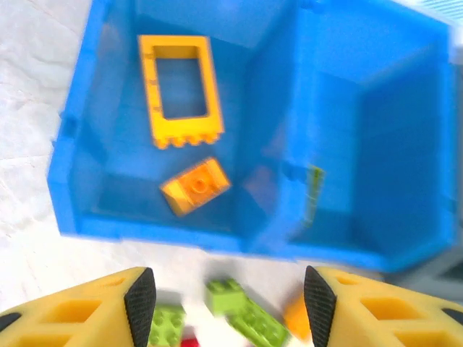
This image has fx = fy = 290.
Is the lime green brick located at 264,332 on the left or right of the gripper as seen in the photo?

right

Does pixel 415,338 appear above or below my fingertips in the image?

below

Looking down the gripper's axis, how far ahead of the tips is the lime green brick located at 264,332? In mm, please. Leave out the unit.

117

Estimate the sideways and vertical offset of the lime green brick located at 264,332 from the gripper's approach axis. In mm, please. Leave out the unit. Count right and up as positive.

[37, -195]

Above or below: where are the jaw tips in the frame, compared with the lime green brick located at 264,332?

above

